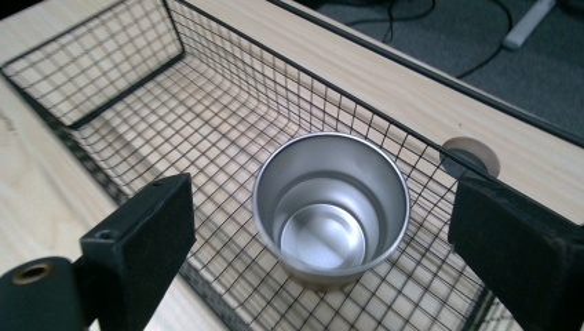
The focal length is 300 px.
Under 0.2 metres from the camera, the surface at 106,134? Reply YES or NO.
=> NO
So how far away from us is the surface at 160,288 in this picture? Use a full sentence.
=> Along the camera's viewing axis, the surface at 160,288 is 0.07 metres out.
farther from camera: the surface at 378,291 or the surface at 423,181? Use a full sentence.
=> Depth comparison of the surface at 378,291 and the surface at 423,181: the farther is the surface at 423,181.
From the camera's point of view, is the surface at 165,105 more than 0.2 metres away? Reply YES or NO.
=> YES
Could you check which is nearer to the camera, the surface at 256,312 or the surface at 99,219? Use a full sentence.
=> When the surface at 256,312 and the surface at 99,219 are compared by distance to the camera, the closer is the surface at 256,312.
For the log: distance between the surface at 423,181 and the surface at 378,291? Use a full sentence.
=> The Euclidean distance from the surface at 423,181 to the surface at 378,291 measures 0.10 metres.
